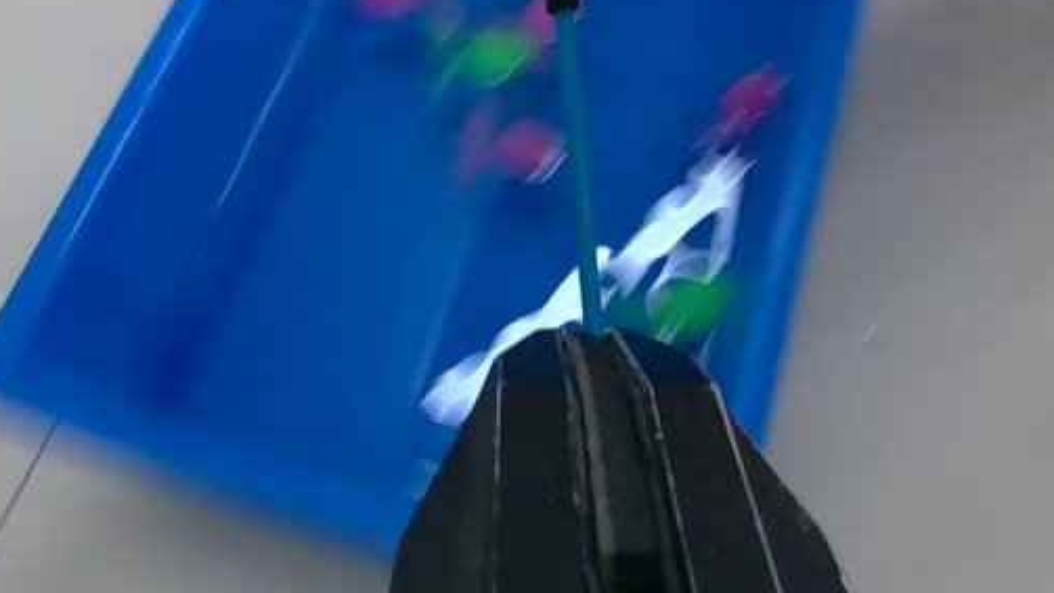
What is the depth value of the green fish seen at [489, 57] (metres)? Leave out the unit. 0.293
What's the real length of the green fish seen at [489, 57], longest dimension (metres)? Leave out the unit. 0.037
